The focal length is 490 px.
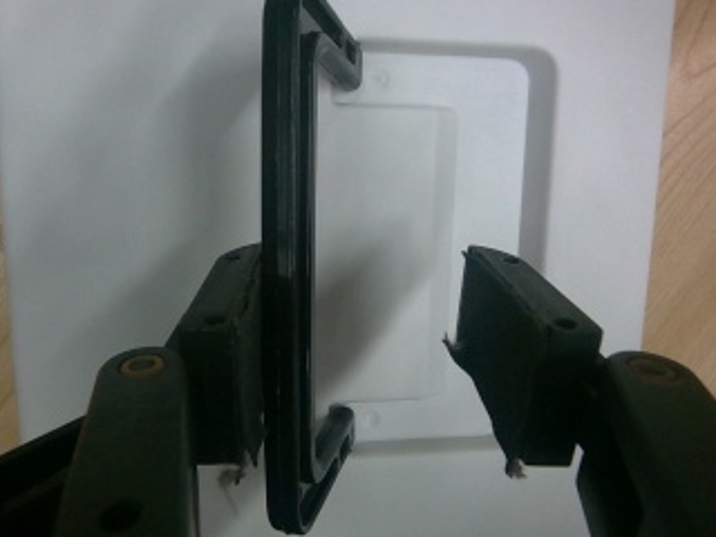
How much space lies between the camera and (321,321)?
14.4cm

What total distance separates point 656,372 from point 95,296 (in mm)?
135

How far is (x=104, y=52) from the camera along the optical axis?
13.2 centimetres

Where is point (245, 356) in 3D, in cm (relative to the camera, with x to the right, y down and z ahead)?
(-1.7, 1.4, 7.4)

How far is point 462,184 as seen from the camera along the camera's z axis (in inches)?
5.89

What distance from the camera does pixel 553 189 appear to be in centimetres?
15.7

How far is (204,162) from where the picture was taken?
0.135m

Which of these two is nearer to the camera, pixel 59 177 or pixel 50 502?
pixel 50 502

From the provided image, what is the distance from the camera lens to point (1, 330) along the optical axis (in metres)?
0.142

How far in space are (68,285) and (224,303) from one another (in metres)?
0.090

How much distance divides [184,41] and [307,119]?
0.260 feet

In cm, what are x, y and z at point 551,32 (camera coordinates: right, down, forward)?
(5.8, -7.1, 15.0)

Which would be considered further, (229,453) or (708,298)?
(708,298)

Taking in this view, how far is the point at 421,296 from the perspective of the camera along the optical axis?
0.150 metres

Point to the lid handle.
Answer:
(296,278)

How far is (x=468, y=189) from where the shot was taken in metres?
0.150

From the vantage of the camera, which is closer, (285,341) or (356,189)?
(285,341)
